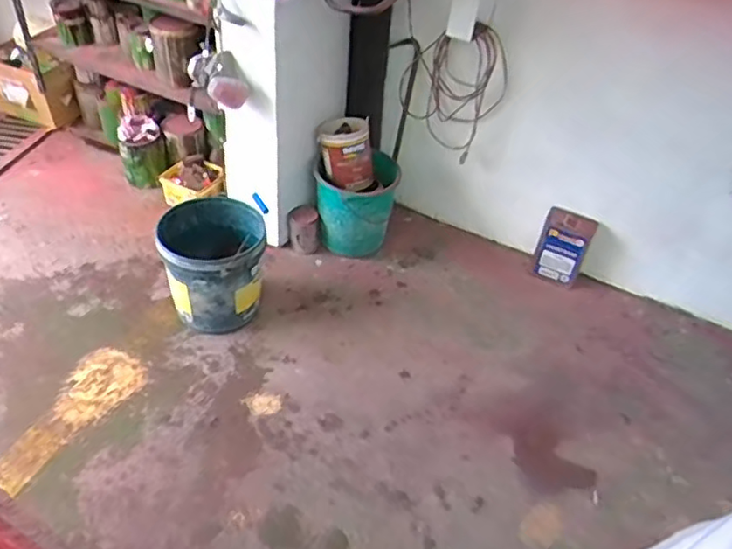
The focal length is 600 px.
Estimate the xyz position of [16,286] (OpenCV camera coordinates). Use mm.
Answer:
(-1134, 38, 1952)

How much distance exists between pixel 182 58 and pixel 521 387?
1.629 m

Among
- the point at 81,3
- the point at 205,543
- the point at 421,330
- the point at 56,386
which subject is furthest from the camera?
the point at 81,3

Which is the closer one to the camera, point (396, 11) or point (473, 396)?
point (473, 396)

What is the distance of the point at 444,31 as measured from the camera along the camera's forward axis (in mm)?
2089

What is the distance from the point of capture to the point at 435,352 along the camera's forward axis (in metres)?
1.905

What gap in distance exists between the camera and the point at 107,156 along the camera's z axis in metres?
2.665

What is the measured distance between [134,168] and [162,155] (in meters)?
0.120

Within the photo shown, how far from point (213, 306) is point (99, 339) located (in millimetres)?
374

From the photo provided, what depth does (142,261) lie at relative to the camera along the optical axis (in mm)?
2112

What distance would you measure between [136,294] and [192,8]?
0.990 m

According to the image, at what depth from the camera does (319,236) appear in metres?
2.255

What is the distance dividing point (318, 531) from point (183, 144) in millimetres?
1636

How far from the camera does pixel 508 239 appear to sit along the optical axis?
2790 mm

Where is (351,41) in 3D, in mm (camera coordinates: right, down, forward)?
(-55, -891, 2304)

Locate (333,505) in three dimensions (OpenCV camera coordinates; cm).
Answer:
(-8.3, 58.7, 152.9)

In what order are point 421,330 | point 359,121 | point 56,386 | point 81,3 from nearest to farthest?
point 56,386, point 421,330, point 359,121, point 81,3

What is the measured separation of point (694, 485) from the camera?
5.357ft

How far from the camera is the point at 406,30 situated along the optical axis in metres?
2.174

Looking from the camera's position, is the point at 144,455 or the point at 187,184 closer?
the point at 144,455

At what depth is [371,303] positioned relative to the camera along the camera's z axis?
207.6 cm

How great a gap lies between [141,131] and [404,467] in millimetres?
1649

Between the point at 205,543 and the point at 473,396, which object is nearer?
the point at 205,543
